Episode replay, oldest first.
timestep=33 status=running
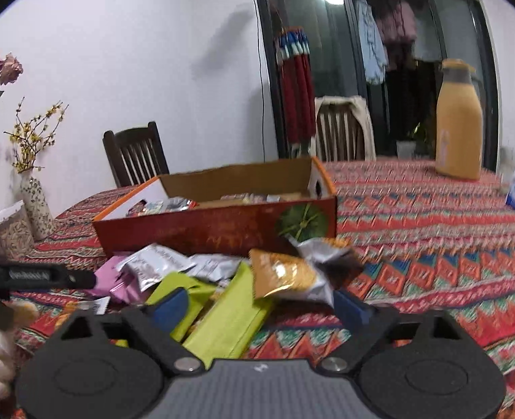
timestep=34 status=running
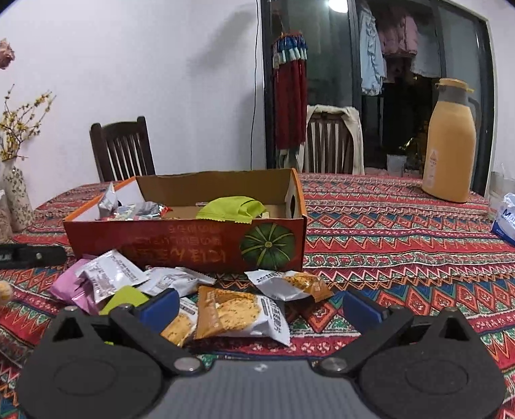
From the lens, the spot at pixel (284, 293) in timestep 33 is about 18.7 cm away.
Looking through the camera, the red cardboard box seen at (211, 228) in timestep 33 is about 28.2 cm away.
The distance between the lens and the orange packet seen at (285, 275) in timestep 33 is 19.5 cm.
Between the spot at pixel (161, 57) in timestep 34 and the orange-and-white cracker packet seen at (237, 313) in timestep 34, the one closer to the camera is the orange-and-white cracker packet seen at (237, 313) in timestep 34.
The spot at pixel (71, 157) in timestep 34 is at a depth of 74.7 cm.
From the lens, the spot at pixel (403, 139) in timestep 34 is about 322.2 cm away.
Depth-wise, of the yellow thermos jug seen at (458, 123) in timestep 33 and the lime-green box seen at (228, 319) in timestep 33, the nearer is the lime-green box.
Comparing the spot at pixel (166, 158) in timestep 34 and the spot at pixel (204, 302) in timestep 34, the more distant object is the spot at pixel (166, 158) in timestep 34.
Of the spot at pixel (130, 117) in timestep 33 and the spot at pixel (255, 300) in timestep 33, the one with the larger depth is the spot at pixel (130, 117) in timestep 33.
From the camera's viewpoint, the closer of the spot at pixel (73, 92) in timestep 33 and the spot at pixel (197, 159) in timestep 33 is the spot at pixel (73, 92) in timestep 33.
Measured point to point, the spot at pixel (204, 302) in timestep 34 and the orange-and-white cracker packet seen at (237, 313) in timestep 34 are 2.9 cm apart.
